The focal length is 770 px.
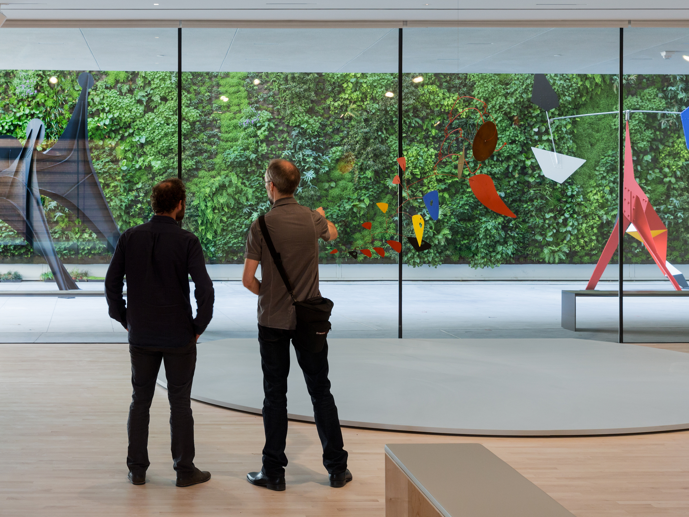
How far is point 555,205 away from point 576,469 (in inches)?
176

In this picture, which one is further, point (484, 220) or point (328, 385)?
point (484, 220)

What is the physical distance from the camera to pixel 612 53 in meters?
8.14

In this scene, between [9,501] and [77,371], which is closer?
[9,501]

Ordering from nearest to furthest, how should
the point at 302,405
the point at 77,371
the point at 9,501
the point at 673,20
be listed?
the point at 9,501 < the point at 302,405 < the point at 77,371 < the point at 673,20

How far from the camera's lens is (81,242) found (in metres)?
7.99

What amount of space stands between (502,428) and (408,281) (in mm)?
3668

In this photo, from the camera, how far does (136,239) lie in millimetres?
3628

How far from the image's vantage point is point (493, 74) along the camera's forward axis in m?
8.03

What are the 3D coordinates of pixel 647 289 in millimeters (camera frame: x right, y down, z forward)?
(3198, 331, 8207)

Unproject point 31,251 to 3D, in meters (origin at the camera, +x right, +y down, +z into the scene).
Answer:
(-3.19, -0.07, 7.88)

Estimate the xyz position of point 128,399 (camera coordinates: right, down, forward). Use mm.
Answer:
(-1526, 999, 5486)

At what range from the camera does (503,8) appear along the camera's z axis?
24.2 feet

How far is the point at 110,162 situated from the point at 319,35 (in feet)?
8.28

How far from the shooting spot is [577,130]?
8.12 meters

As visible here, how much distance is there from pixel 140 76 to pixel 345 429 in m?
4.88

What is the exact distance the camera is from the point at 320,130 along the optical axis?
8034 millimetres

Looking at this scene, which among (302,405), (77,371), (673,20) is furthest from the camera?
(673,20)

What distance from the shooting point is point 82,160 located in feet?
26.0

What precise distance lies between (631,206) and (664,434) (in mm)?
4053

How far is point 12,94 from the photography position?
7.84 m

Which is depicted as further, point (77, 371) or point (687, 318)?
point (687, 318)

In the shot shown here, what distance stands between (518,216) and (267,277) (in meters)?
4.96
